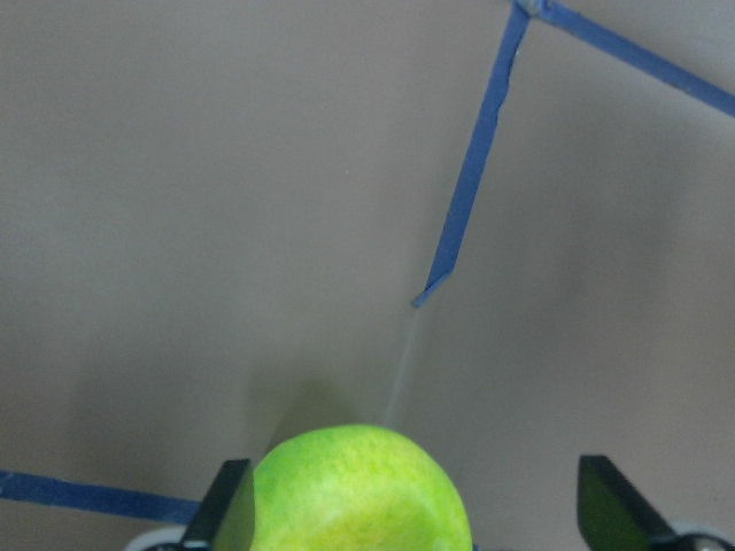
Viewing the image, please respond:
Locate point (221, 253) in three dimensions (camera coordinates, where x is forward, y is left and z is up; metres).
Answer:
(0.200, 0.056, 0.009)

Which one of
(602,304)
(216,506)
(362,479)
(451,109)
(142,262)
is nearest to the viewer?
(216,506)

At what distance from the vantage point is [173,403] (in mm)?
199

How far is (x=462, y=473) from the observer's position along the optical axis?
9.13 inches

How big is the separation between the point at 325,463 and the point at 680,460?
0.654ft

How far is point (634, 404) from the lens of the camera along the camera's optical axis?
0.829ft

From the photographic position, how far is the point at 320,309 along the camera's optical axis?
8.30 inches

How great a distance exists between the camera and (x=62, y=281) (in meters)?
0.19

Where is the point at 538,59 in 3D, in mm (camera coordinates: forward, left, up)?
(228, -72, 94)

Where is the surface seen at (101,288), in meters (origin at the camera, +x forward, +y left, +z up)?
(0.190, 0.096, -0.004)

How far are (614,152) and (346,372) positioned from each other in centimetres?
15.6

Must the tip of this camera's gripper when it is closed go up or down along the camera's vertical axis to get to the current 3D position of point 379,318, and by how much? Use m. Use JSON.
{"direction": "up", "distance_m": 0.041}

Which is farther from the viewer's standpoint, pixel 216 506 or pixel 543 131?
pixel 543 131

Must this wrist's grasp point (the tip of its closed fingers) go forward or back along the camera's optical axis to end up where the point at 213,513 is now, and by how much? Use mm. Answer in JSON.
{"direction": "back", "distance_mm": 43}

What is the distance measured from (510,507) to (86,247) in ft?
0.67

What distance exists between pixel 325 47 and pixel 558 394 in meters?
0.18

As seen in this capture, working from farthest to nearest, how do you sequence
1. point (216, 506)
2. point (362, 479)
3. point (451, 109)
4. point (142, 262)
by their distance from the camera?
point (451, 109) > point (142, 262) > point (362, 479) > point (216, 506)

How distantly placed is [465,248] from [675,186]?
111 mm

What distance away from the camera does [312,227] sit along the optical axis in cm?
20.8

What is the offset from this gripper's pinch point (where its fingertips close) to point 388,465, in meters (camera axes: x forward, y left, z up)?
(-0.001, 0.007, 0.001)

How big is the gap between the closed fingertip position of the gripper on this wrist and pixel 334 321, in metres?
0.07

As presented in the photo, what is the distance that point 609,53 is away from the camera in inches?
9.33

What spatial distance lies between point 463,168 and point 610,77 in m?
0.08

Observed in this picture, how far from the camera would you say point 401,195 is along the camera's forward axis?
0.710ft

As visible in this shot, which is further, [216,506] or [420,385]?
[420,385]

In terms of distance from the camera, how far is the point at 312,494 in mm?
153

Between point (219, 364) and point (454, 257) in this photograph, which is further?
point (454, 257)
